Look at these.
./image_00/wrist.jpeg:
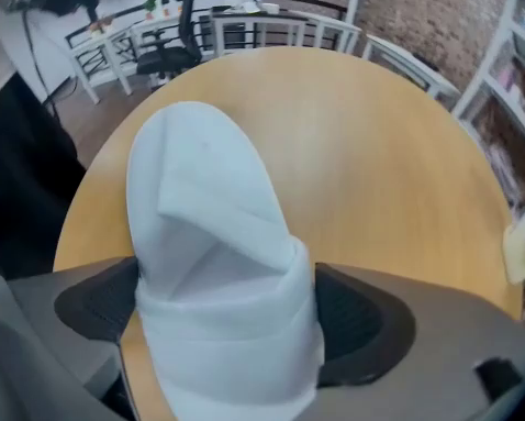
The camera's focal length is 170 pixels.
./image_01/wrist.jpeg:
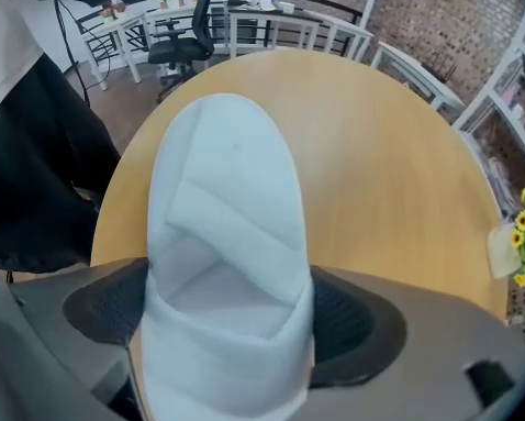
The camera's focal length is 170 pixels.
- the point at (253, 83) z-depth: 25.9 cm
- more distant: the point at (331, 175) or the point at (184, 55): the point at (184, 55)
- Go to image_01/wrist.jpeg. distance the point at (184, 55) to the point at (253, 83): 133.2 cm
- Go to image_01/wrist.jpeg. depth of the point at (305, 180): 19.8 cm
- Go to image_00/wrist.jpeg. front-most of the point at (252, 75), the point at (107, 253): the point at (107, 253)
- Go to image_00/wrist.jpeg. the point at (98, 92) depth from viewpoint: 127.5 cm
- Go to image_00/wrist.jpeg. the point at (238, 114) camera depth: 20.8 cm
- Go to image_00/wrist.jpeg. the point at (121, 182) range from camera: 13.5 cm
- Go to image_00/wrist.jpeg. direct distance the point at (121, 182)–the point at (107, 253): 7.7 cm
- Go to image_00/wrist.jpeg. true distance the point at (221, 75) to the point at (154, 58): 137.4 cm
